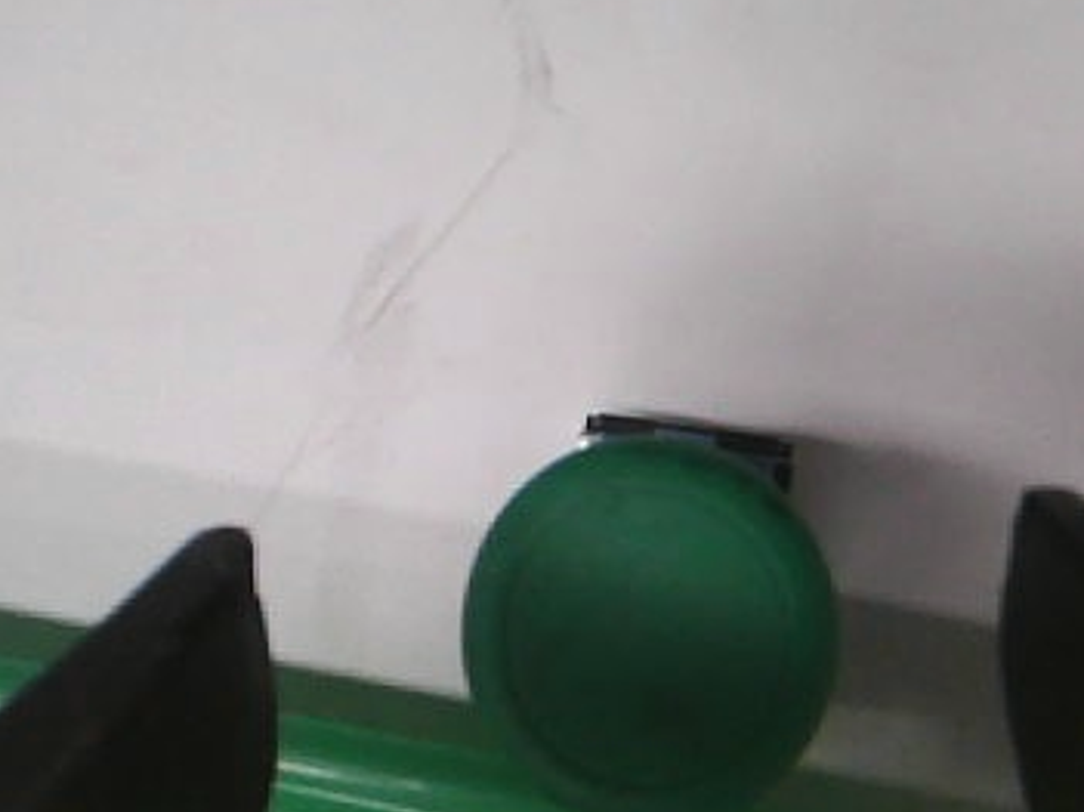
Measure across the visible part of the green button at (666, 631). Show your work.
True size ≈ 3.8 cm
Edges: (464, 631), (832, 631)
Size in the image = 832 - 464 = 368 px
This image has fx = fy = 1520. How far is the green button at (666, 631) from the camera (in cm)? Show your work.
Distance from the camera = focal length × true size / size in the image = 1520 × 3.8 / 368 = 15.7 cm
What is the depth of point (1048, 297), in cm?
23.1
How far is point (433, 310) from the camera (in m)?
0.24
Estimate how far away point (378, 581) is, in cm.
23.1
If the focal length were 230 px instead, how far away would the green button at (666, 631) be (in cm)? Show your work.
Distance from the camera = focal length × true size / size in the image = 230 × 3.8 / 368 = 2.4 cm
